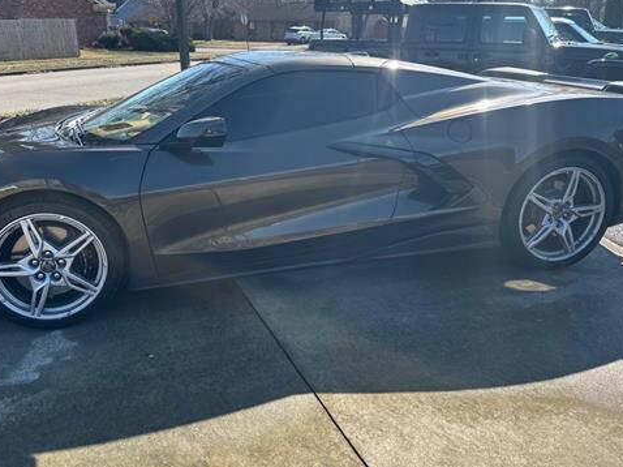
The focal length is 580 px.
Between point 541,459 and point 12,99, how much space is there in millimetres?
13070

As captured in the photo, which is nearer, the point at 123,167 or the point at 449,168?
the point at 123,167

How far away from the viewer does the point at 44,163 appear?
2.94 m

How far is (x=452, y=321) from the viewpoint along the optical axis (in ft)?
11.0

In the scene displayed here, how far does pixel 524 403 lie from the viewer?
2.70 m

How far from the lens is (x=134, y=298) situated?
11.5 ft

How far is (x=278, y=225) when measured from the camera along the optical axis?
3.31 meters

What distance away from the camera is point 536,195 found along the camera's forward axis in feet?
12.8

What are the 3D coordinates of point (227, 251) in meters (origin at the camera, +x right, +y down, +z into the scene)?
(-0.47, 0.10, 3.23)

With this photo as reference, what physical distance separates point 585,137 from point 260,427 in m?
2.83

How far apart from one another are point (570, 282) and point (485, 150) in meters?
1.07

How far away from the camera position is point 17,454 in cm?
227

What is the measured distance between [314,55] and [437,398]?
85.7 inches

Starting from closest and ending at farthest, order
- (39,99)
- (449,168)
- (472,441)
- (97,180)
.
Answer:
(472,441), (97,180), (449,168), (39,99)

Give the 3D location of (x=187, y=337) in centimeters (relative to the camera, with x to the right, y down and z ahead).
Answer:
(-67, 56, 311)

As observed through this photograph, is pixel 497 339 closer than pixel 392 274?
Yes

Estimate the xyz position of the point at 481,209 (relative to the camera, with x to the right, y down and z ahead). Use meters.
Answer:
(1.07, -0.16, 3.74)

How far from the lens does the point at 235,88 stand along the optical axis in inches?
130

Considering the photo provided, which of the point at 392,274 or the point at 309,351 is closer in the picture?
the point at 309,351

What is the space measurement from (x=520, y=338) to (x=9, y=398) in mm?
2581

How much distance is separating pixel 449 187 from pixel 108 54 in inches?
1241

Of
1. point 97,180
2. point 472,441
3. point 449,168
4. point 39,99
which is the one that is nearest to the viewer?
point 472,441

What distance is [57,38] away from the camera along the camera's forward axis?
28.1m
